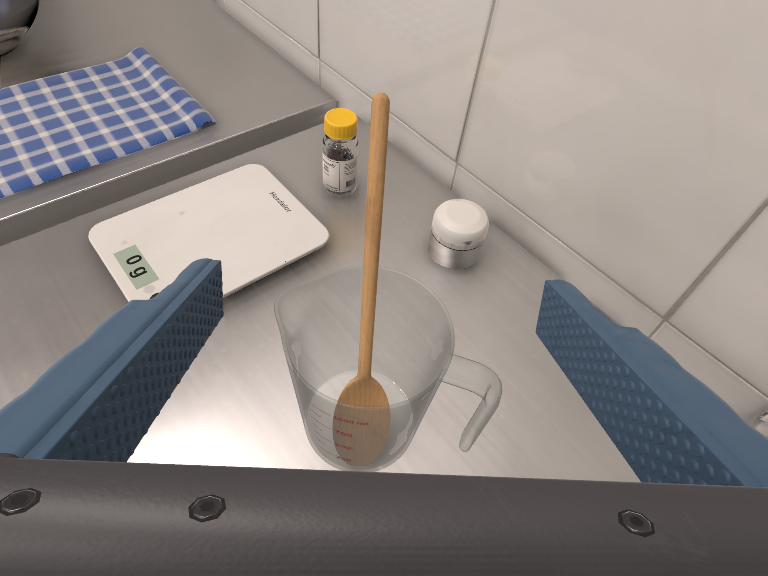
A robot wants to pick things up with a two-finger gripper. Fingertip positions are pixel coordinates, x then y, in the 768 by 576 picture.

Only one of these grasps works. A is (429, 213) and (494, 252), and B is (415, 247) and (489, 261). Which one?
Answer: A

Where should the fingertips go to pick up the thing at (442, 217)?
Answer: [[422, 225], [493, 243]]

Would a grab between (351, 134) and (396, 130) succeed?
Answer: No

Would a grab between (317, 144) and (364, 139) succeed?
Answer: Yes

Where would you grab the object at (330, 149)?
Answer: [[314, 139], [367, 142]]

